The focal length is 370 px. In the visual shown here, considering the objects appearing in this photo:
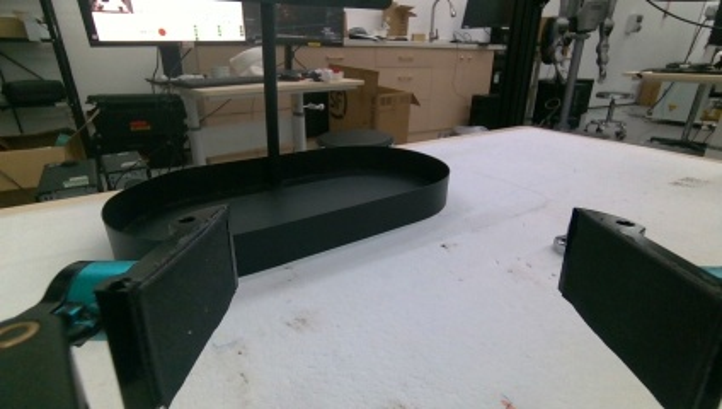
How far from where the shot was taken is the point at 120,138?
238.1 centimetres

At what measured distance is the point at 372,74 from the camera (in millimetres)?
2214

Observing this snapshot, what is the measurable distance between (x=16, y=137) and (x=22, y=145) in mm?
90

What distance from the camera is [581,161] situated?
0.496 metres

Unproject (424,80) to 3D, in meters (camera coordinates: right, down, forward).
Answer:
(0.525, -1.022, 3.052)

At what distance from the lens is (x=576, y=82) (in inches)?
135.54

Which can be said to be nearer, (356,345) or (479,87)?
(356,345)

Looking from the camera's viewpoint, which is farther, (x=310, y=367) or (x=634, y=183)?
(x=634, y=183)

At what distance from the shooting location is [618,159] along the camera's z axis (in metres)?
0.511

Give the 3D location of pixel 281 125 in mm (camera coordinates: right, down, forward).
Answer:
(-430, -429, 2002)

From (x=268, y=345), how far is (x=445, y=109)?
3304 mm

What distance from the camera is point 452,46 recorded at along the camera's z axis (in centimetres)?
303.8

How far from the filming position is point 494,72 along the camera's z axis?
3427 mm

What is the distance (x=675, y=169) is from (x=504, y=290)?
0.407 metres

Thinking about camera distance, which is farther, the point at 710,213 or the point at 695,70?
the point at 695,70

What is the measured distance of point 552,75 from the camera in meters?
3.454

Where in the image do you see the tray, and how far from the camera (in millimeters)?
(281, 205), 345 millimeters

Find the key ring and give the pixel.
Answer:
[561,244]

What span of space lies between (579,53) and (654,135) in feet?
3.437
